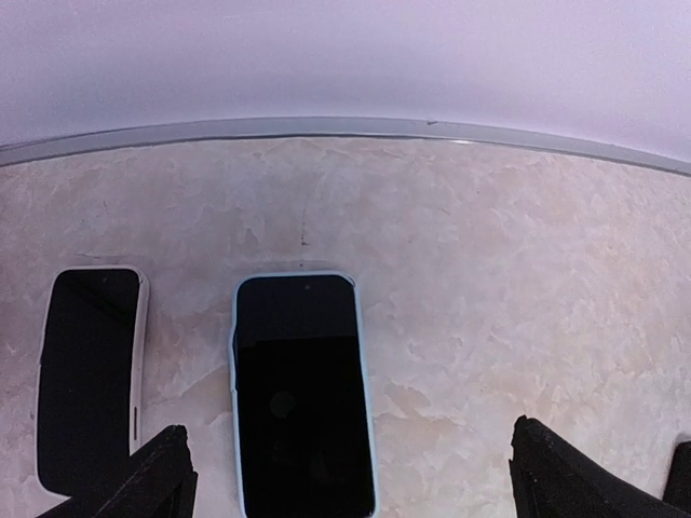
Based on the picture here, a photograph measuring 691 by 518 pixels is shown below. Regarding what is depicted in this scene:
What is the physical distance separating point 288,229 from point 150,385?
0.135 metres

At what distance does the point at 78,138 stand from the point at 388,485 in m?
0.369

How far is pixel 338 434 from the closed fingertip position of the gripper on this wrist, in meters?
0.107

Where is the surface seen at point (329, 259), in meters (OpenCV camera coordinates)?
(-0.011, 0.000, 0.248)

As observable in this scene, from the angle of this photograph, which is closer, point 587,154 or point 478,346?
point 478,346

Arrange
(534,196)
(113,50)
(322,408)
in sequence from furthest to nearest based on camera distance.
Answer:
(534,196) > (113,50) > (322,408)

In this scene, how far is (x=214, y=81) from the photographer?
26.8 cm

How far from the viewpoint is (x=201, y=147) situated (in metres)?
0.276

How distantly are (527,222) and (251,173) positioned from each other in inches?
8.55

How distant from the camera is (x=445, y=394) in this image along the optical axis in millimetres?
218

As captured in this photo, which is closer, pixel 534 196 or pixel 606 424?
pixel 606 424

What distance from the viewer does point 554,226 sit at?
0.283 m

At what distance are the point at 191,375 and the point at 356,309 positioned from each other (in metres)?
0.106

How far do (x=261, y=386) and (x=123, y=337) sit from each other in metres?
0.090

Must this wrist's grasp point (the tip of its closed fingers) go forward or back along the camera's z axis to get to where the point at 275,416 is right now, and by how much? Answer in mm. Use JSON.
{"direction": "forward", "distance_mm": 99}

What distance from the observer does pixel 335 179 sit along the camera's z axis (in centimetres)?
27.6

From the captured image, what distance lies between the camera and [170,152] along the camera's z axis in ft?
0.891

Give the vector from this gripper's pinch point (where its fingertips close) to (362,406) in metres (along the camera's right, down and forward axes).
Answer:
(0.007, 0.030, 0.105)

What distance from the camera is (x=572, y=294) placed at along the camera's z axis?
0.847 ft

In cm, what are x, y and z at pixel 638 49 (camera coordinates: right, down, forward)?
(26.8, -19.4, 24.0)

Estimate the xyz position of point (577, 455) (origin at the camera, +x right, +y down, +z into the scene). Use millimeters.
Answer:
(52, 44, 68)

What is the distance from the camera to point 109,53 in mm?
220

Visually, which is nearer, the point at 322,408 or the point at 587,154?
the point at 322,408

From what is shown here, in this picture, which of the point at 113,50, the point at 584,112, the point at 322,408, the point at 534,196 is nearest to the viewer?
the point at 322,408

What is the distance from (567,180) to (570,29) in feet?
0.453

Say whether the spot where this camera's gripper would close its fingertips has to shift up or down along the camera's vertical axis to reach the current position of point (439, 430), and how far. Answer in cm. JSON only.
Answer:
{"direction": "down", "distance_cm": 5.1}

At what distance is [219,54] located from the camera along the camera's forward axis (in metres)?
0.246
